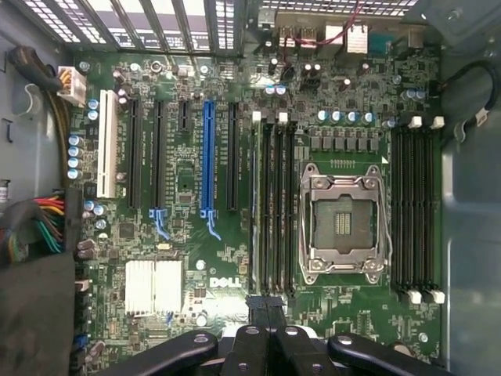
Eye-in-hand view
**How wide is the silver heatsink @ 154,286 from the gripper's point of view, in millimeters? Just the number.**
45

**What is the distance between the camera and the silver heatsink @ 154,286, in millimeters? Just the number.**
248

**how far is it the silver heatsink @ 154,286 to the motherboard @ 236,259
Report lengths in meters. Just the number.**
0.069

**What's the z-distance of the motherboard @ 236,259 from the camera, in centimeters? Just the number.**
26.0

